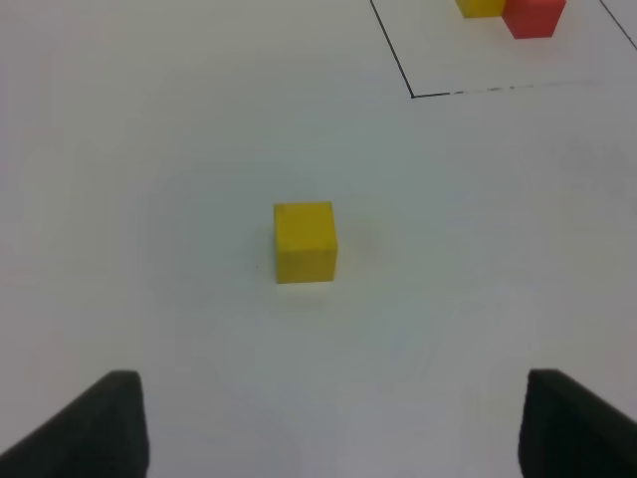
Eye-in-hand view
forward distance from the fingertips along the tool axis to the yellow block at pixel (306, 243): 9.8 in
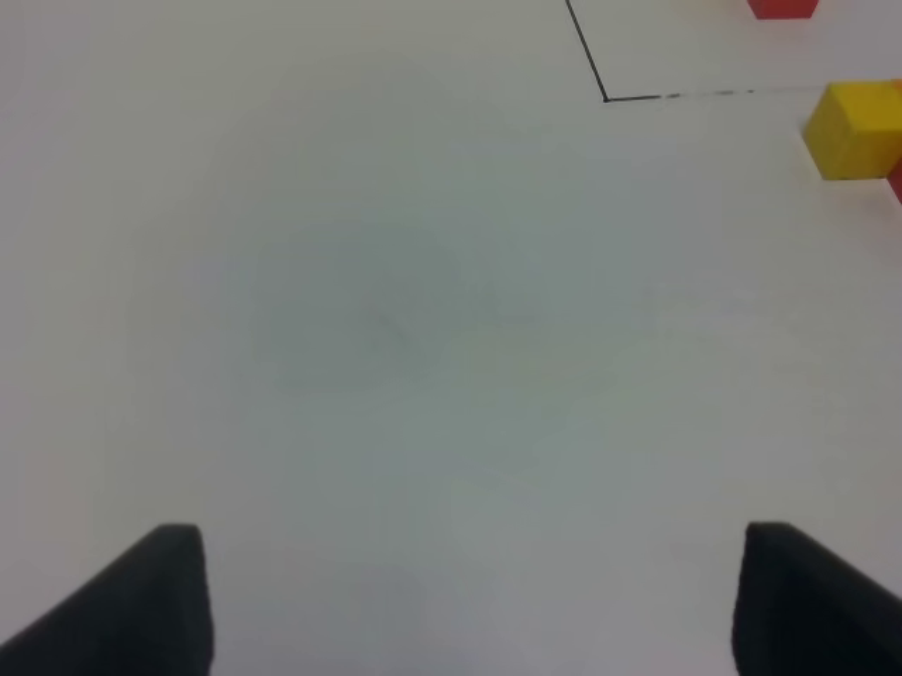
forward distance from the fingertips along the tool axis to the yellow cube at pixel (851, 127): 14.6 in
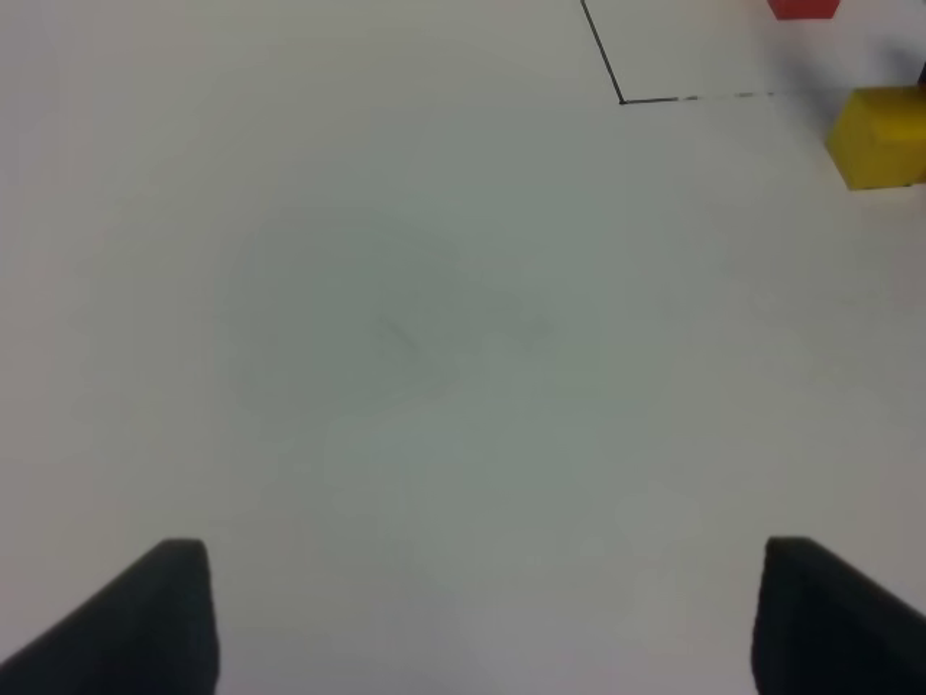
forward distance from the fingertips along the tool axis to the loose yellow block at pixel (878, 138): 14.5 in
